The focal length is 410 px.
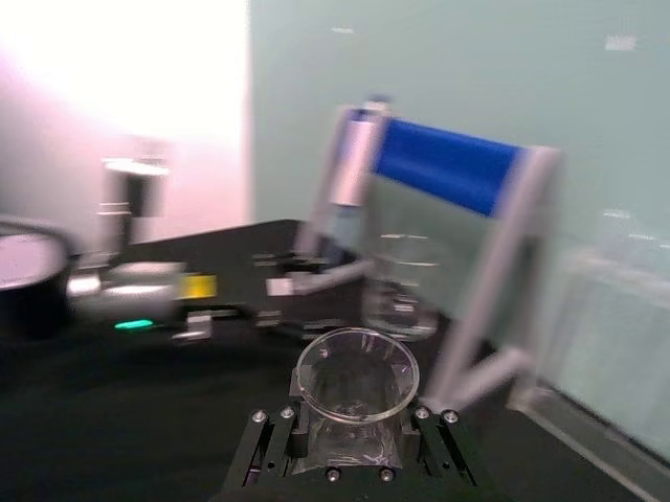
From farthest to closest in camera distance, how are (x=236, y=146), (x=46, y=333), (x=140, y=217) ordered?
(x=236, y=146)
(x=46, y=333)
(x=140, y=217)

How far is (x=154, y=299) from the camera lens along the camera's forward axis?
13.72 inches

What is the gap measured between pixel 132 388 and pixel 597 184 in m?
0.52

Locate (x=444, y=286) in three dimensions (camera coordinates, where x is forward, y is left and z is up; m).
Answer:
(0.599, -0.163, -0.051)

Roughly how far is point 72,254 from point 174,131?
69.4cm

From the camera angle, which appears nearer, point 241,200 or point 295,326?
point 295,326

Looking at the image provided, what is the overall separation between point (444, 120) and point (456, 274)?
0.21 meters

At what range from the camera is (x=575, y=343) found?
445 millimetres

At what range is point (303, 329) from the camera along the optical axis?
37.5 centimetres

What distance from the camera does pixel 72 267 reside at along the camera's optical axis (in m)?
0.34

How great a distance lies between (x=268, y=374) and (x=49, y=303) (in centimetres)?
22.7

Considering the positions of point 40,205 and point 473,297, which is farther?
point 40,205

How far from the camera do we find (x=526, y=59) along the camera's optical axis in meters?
0.43

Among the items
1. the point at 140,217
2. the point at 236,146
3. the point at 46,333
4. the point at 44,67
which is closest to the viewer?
the point at 140,217

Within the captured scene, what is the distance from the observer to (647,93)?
35.3cm

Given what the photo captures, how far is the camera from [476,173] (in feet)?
1.31

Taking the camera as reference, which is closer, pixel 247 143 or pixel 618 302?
pixel 618 302

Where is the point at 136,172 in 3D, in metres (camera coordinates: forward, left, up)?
(0.254, 0.122, 0.049)

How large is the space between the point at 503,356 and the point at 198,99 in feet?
2.79

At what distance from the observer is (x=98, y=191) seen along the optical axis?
0.94 m

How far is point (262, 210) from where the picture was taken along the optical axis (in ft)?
3.58

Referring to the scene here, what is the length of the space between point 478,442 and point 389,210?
37.0 centimetres

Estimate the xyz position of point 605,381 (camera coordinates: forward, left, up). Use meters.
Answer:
(0.427, -0.286, -0.136)
